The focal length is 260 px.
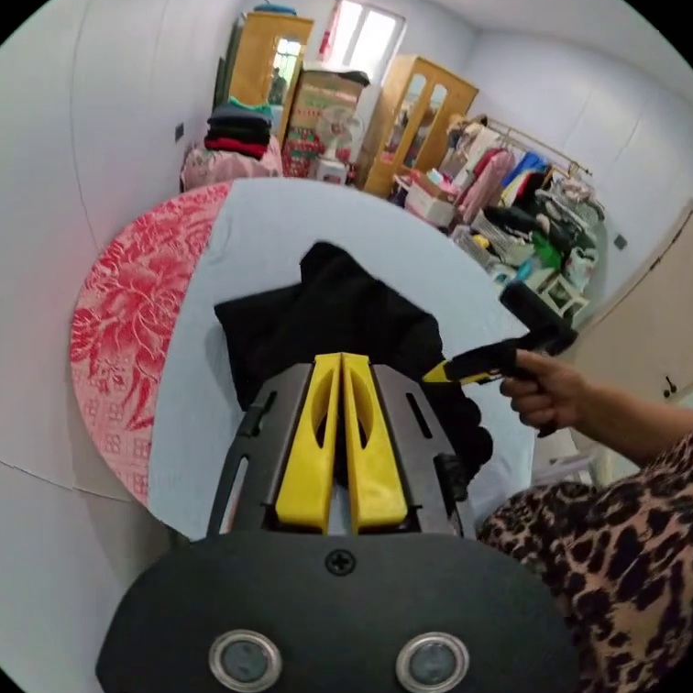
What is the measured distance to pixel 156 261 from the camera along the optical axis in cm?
54.7

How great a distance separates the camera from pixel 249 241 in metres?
0.68

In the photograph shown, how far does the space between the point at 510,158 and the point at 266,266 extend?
2659 millimetres

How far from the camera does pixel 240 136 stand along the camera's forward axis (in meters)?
1.21

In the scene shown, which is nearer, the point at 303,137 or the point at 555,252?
the point at 555,252

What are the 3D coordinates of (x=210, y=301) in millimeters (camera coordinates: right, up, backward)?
(-297, 102, -520)

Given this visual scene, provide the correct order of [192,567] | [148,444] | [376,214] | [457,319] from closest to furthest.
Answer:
[192,567] → [148,444] → [457,319] → [376,214]

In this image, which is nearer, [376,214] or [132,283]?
[132,283]

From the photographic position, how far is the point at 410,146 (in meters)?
2.81

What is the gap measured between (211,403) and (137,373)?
0.16 metres

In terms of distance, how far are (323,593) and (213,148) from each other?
1.92 metres

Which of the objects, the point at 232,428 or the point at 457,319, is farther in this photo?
the point at 457,319

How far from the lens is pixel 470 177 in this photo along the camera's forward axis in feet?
6.73

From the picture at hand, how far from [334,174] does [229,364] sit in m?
2.53

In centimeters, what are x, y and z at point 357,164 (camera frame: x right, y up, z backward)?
(16.6, 250.5, -309.3)

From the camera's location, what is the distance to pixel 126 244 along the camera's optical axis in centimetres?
55.3

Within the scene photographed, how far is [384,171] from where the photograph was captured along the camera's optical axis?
9.720 feet

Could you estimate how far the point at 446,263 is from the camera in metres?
0.92

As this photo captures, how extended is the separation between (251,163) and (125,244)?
111.1cm

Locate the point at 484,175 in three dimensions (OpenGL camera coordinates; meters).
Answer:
(1.282, 1.604, -1.931)

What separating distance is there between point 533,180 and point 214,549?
2.66 m

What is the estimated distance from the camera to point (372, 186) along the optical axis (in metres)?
3.11

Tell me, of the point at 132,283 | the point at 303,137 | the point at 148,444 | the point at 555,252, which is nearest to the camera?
the point at 148,444
